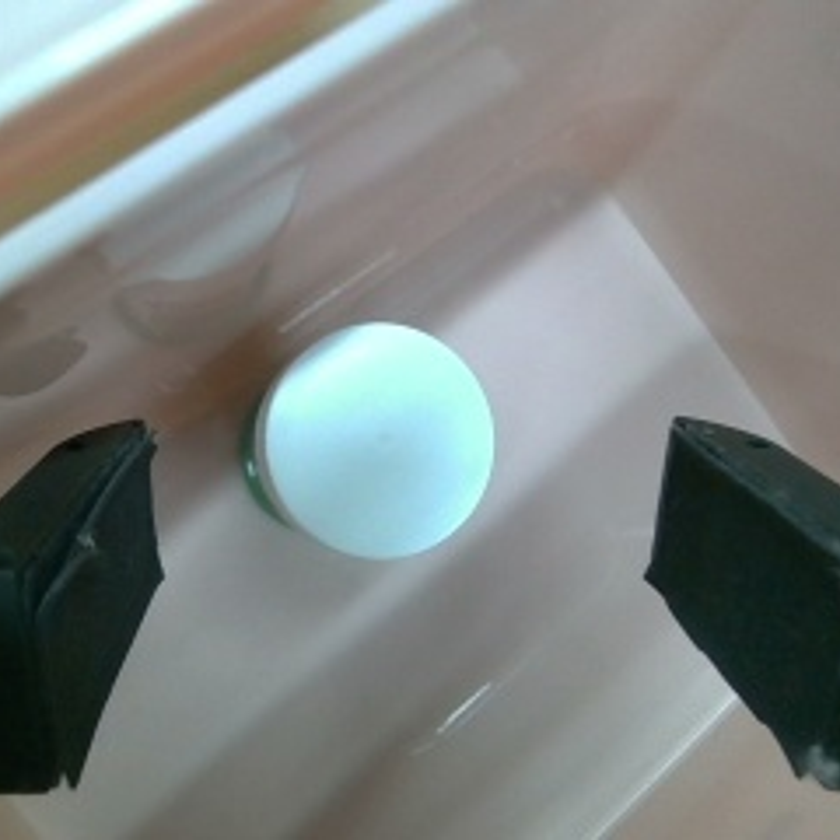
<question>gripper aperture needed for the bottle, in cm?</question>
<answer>Around 4.0 cm, I'd say.</answer>
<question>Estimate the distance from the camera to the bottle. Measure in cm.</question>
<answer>Estimated at 12.6 cm.</answer>
